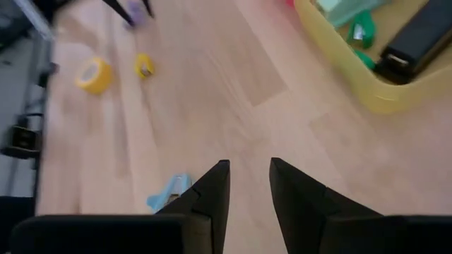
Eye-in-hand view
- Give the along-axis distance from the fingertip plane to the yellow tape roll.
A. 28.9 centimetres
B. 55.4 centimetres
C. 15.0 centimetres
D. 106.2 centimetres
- A
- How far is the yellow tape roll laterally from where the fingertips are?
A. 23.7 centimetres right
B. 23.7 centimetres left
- B
